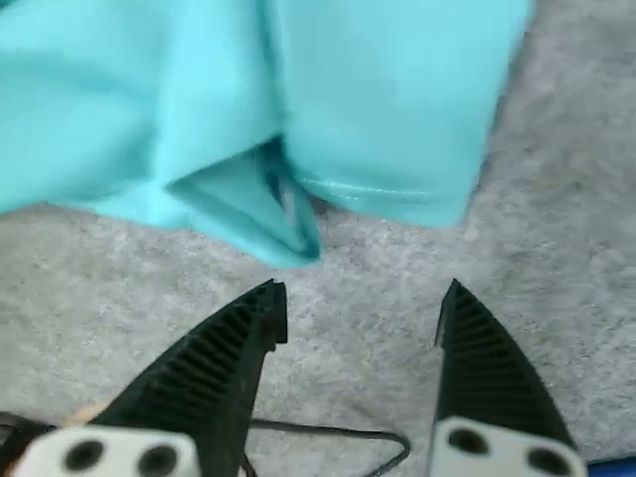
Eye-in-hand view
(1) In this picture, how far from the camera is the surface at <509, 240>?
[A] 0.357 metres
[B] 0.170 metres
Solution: B
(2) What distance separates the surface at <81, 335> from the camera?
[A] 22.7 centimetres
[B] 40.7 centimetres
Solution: A
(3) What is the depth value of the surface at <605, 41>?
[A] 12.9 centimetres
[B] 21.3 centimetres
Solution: A
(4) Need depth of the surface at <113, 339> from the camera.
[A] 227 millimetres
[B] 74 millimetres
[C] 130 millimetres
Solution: A
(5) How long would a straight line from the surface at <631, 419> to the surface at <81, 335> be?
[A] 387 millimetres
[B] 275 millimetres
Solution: B
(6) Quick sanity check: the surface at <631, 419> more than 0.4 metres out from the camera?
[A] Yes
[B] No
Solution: B
